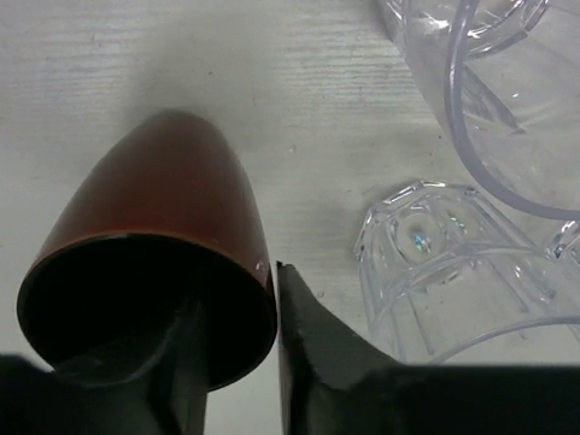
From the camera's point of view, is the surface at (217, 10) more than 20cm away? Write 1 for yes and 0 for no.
0
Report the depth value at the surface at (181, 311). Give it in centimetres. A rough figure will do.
approximately 10cm
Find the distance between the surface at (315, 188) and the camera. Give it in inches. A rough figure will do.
approximately 8in
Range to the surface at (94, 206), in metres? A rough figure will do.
approximately 0.11m
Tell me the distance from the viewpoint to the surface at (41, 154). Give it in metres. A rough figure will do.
approximately 0.18m
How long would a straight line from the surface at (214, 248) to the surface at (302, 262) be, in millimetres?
approximately 124mm
